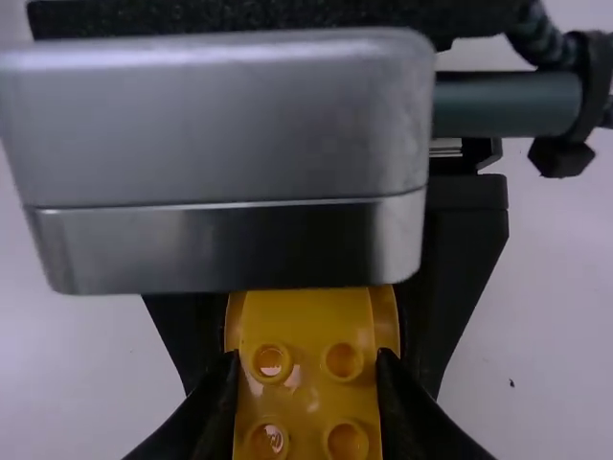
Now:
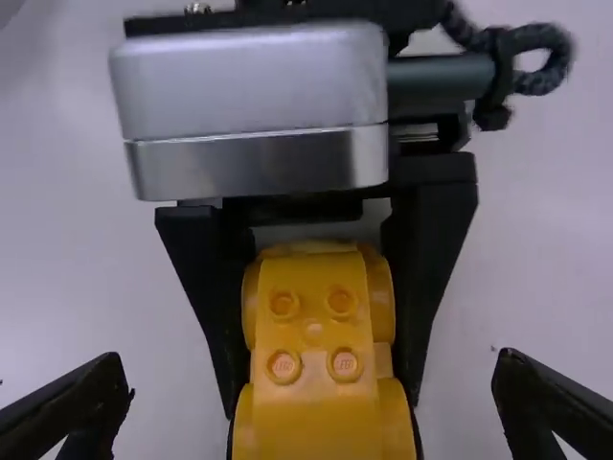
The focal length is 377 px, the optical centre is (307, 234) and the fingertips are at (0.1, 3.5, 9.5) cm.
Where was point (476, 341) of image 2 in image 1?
[493, 374]
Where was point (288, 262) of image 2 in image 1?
[278, 296]
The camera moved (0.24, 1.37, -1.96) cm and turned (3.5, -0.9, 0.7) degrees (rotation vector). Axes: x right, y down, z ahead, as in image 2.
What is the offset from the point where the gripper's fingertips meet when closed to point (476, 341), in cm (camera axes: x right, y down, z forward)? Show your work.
Same point in image 1: (493, 374)
Lens distortion: small
Corrected for the turn = (493, 374) rotated by (-3.5, 0.9, -0.7) degrees = (507, 400)
Shift in y = 400 - 341 = 59 px
Pixels from centre = 400 - 234 = 166 px
Depth = (focal length * move down - pixels from centre * move ahead) / shift = (377 * 1.37 - 166 * (-1.96)) / 59 = (516.49 - (-325.36)) / 59 = 841.85 / 59 = 14.3 cm
Right of the camera = (x - centre x) * depth / focal length = (476 - 307) * 14.3 / 377 = 6.4 cm
Down from the camera = (y - centre y) * depth / focal length = (341 - 234) * 14.3 / 377 = 4.1 cm
Offset = (right, down, depth) - fingertips = (6.4, 4.1, 14.3) - (0.1, 3.5, 9.5) = (6.3, 0.6, 4.8) cm
Would the fingertips close on that exact spot? no
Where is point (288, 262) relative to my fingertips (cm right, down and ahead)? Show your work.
Same point in image 1: (278, 296)
Lens distortion: small
Corrected for the turn = (278, 296) rotated by (-3.5, 0.9, -0.7) degrees = (285, 320)
Shift in y = 320 - 262 = 58 px
Pixels from centre = 320 - 234 = 86 px
Depth = (focal length * move down - pixels from centre * move ahead) / shift = (377 * 1.37 - 86 * (-1.96)) / 58 = (516.49 - (-168.56)) / 58 = 685.05 / 58 = 11.8 cm
Right of the camera = (x - centre x) * depth / focal length = (288 - 307) * 11.8 / 377 = -0.6 cm
Down from the camera = (y - centre y) * depth / focal length = (262 - 234) * 11.8 / 377 = 0.9 cm
Offset = (right, down, depth) - fingertips = (-0.6, 0.9, 11.8) - (0.1, 3.5, 9.5) = (-0.7, -2.6, 2.3) cm
Would the fingertips close on that exact spot? no
